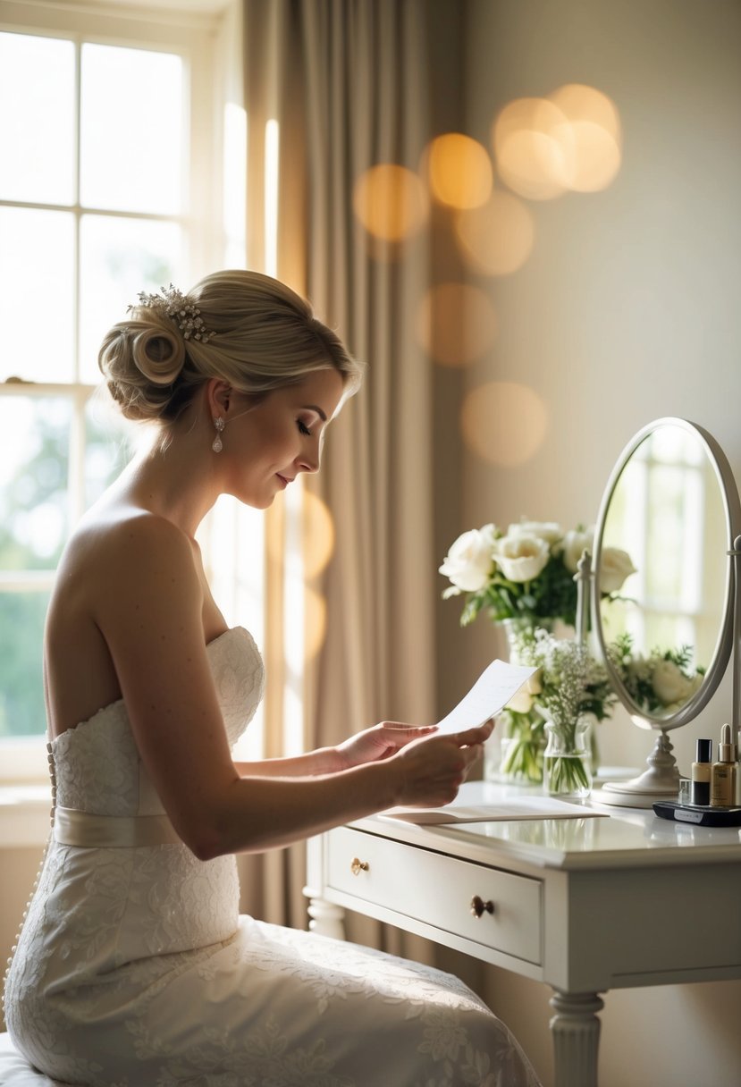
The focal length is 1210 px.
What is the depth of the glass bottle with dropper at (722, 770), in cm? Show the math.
Endpoints: (725, 724), (724, 807)
Real size: about 12.7 cm
Size in the image = sqrt((725 - 724)^2 + (807 - 724)^2) = 83 px
Distance from the camera = focal length * real size / size in the image = 1210 * 12.7 / 83 = 185.1 cm
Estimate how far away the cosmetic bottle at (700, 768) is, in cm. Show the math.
Endpoints: (703, 738), (700, 806)
Real size: about 10.3 cm
Size in the image = sqrt((703 - 700)^2 + (806 - 738)^2) = 68 px
Distance from the camera = focal length * real size / size in the image = 1210 * 10.3 / 68 = 183.3 cm
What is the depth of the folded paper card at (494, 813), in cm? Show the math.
Endpoints: (387, 819), (592, 809)
Real size: about 32.9 cm
Size in the image = sqrt((592 - 387)^2 + (819 - 809)^2) = 205 px
Distance from the camera = focal length * real size / size in the image = 1210 * 32.9 / 205 = 194.2 cm
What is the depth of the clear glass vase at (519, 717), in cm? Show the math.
Endpoints: (526, 620), (512, 784)
Real size: about 33.2 cm
Size in the image = sqrt((526 - 512)^2 + (784 - 620)^2) = 165 px
Distance from the camera = focal length * real size / size in the image = 1210 * 33.2 / 165 = 243.5 cm
